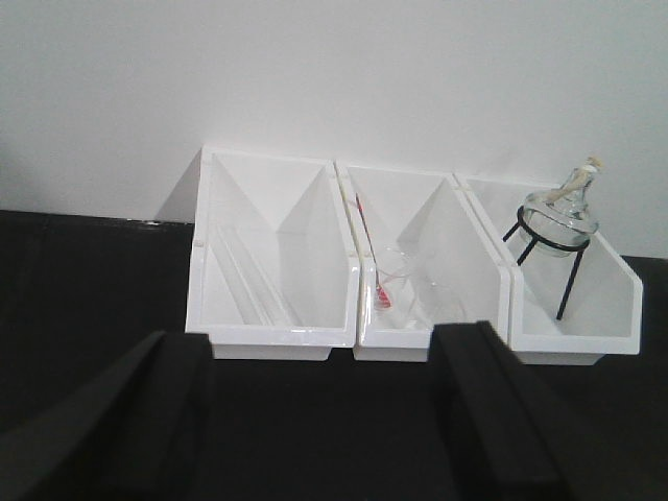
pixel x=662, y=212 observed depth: 76.1 cm
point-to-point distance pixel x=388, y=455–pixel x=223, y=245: 29.8 cm
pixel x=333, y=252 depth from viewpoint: 53.1 cm
